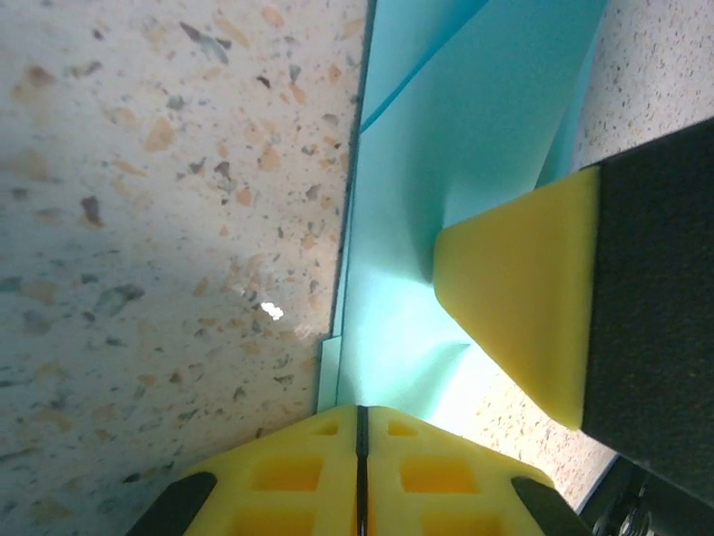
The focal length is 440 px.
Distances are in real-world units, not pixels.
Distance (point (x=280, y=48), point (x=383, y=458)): 6.4 cm.
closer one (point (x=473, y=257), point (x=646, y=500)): Point (x=473, y=257).
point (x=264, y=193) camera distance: 6.8 cm.
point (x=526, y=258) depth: 6.4 cm.
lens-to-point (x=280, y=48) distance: 6.3 cm.
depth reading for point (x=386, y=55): 7.6 cm.
